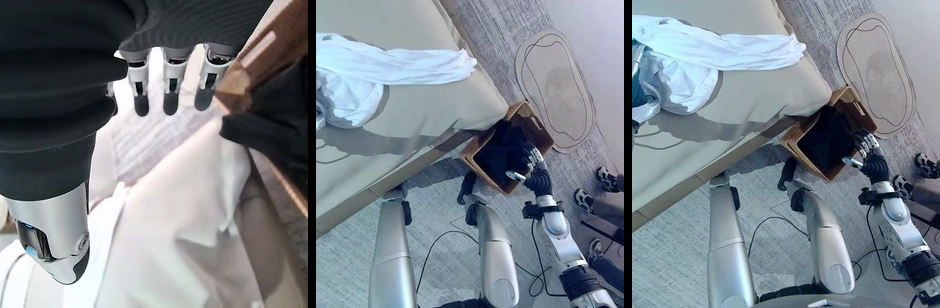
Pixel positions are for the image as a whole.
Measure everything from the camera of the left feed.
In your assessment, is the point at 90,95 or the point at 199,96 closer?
the point at 90,95

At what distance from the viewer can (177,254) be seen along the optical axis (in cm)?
32.6

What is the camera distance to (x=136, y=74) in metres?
0.120

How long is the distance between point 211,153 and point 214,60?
0.320 meters

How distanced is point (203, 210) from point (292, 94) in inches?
9.27

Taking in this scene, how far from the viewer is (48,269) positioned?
0.089m

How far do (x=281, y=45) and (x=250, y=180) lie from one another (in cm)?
32.2

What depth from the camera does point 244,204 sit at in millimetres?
405

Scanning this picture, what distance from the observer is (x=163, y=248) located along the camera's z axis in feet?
1.093

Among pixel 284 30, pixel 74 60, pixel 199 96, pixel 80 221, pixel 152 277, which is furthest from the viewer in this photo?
pixel 284 30

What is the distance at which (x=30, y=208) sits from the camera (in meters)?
0.067

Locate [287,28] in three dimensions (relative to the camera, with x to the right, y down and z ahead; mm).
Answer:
(290, -272, 466)

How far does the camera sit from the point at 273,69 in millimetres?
526

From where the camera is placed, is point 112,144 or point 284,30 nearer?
point 284,30

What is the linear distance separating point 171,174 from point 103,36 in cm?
38.1

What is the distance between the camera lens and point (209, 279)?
12.39 inches

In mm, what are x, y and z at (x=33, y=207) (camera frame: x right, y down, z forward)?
(-41, 18, 67)

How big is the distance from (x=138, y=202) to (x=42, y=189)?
13.71 inches

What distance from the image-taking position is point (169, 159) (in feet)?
1.561

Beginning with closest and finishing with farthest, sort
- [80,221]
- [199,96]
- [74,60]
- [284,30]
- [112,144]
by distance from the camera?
[74,60], [80,221], [199,96], [284,30], [112,144]

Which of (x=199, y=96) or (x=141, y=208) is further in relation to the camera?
(x=141, y=208)

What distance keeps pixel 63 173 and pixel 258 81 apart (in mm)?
593

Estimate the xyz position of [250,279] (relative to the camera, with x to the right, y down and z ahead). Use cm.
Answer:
(16.6, 21.6, 34.7)
